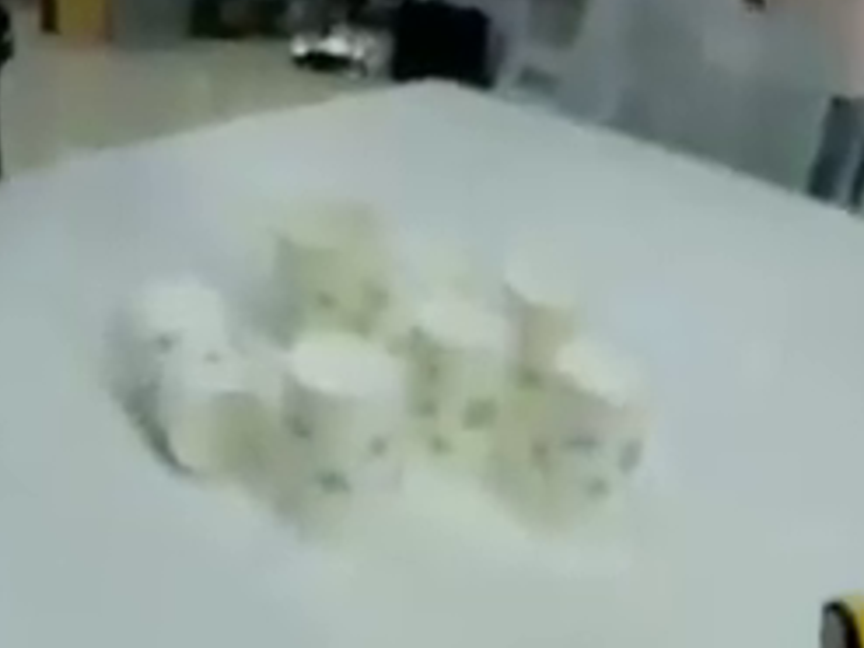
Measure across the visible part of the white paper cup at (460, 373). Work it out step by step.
True size ≈ 9.5 cm
Edge pixels: (451, 294), (473, 475)
Apparent size = √((473 − 451)² + (475 − 294)²) = 182 px
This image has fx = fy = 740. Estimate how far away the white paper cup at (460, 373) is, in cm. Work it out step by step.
Depth = focal length × true size ÷ apparent size = 740 × 9.5 ÷ 182 = 38.6 cm
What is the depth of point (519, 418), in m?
0.358
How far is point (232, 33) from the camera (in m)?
4.956
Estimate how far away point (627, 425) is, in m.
0.333
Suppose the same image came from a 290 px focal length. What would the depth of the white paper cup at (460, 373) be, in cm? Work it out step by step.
Depth = focal length × true size ÷ apparent size = 290 × 9.5 ÷ 182 = 15.1 cm
